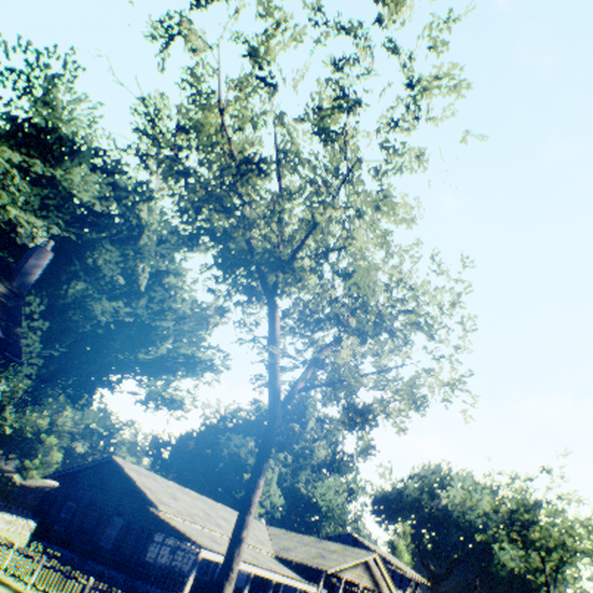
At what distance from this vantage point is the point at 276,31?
16870mm

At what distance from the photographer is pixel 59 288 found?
47.6 meters

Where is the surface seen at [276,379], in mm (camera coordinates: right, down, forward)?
(-681, 3250, 17634)

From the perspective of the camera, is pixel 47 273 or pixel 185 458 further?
pixel 185 458

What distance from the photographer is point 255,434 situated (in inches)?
2752

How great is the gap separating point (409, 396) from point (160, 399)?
45225 mm

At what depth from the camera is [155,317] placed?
54.1 metres

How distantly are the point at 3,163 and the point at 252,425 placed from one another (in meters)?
45.9

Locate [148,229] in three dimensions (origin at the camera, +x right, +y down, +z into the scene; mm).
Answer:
(-15617, -6624, 54459)

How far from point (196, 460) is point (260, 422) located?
11.3 meters

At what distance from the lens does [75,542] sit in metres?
26.6

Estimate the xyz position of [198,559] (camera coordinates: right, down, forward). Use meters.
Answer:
(-4.57, 12.43, 21.07)

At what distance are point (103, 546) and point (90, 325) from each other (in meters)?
28.1

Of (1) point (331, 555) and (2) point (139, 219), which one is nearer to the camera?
(1) point (331, 555)

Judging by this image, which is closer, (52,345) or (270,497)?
(52,345)

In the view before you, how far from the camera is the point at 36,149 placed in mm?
40983

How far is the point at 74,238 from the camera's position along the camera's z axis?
149 ft

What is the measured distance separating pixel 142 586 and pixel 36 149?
33.8m

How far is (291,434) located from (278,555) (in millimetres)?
43620

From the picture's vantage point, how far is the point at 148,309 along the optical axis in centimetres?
5357

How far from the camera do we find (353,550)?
103ft

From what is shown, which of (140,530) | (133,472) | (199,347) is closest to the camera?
(140,530)

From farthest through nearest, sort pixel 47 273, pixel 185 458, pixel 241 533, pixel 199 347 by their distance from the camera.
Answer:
pixel 185 458 → pixel 199 347 → pixel 47 273 → pixel 241 533
